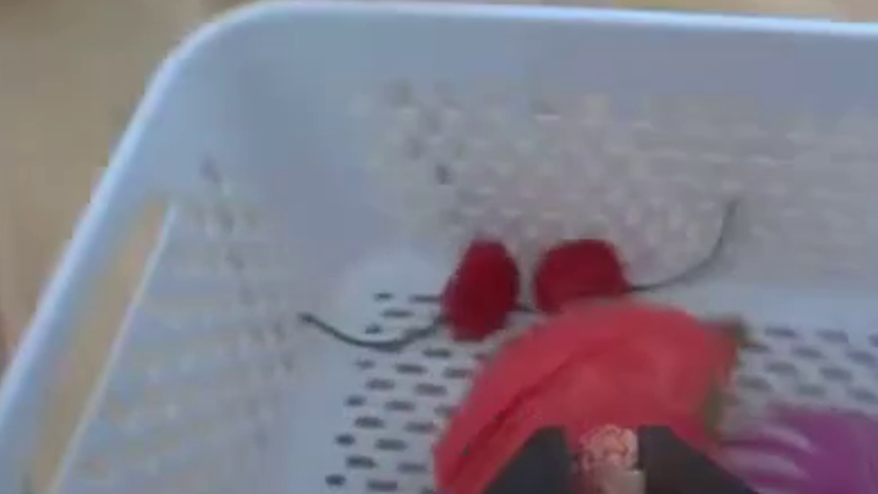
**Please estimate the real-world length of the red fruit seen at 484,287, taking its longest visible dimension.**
0.027 m

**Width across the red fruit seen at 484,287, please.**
0.019 m

